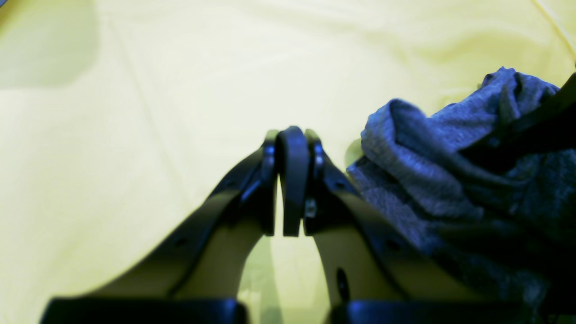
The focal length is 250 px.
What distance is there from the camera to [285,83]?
0.249 metres

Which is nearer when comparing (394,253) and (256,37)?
(394,253)

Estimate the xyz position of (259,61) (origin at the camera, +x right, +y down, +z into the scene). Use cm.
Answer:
(-3.4, -10.7, 25.3)

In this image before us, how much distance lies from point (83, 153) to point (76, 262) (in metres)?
0.094

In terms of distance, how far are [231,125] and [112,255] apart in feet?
0.484

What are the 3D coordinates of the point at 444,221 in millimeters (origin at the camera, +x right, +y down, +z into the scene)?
(121, 45, 193)

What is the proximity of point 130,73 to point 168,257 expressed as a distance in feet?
0.834

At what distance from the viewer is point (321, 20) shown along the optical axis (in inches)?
10.69

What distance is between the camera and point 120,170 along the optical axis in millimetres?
217

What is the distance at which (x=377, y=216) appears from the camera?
73 mm

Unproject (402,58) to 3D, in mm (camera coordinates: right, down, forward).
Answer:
(119, -115, 264)

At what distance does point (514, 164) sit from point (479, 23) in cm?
19.3

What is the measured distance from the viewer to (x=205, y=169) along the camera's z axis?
0.728ft

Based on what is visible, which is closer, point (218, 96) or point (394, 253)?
point (394, 253)

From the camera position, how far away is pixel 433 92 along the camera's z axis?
0.837 ft

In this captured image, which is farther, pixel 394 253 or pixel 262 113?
pixel 262 113

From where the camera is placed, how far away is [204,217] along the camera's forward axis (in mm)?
70

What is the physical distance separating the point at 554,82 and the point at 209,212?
1.276ft

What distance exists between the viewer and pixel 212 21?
0.264m

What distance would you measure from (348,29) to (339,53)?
35 millimetres

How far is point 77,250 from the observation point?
0.650 ft
